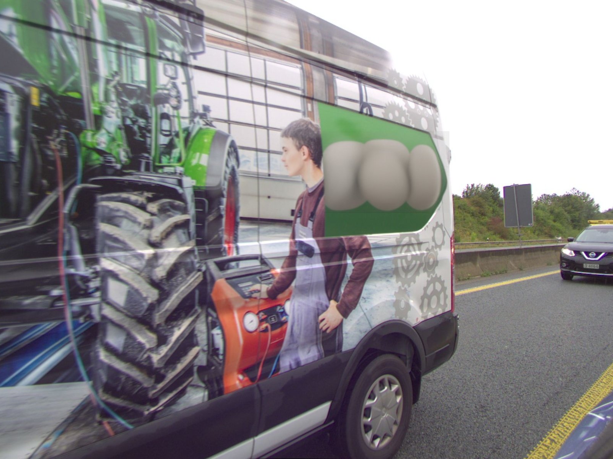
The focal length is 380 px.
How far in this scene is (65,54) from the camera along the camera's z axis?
1.21 m

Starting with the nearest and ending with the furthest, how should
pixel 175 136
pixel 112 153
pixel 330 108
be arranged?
pixel 112 153 → pixel 175 136 → pixel 330 108

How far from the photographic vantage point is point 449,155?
3.04m

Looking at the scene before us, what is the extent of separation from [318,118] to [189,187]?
898 millimetres

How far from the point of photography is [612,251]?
10757 millimetres

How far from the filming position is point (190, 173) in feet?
5.20

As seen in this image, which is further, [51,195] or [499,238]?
[499,238]

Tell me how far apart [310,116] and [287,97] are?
1.20 feet

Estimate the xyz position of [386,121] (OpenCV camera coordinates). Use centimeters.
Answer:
(52, -69, 251)

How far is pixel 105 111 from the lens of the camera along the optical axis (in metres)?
1.36

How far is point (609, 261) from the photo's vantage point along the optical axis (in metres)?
10.6

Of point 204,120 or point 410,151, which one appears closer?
point 204,120

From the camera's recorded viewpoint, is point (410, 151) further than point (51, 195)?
Yes

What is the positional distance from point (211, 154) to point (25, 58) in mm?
636

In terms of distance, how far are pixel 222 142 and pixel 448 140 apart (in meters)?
2.17

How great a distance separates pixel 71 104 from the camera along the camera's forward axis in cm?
119

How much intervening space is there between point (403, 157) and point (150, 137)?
171cm

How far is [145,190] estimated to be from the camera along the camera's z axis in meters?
1.37

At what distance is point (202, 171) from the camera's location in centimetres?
138

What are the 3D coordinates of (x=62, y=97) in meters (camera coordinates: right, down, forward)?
(-0.76, -0.40, 1.16)

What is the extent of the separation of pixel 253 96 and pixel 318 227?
640 mm

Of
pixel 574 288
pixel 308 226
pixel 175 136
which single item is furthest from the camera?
pixel 574 288

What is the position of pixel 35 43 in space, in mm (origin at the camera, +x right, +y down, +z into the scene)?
(-869, -575, 1187)
